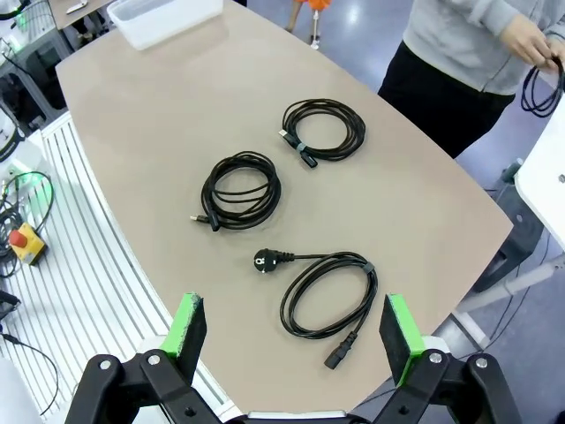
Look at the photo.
Input: How far away does pixel (214,148) sit from the point where this was shot? Tell me briefly.
Output: That's 0.590 m.
Input: Please report the distance between the lens and pixel (337,272). Tell me briefly.
Output: Roughly 0.493 m from the viewpoint.
Input: Find the depth of pixel (283,375). Tell me briefly.
Output: The camera is 0.428 m from pixel (283,375).
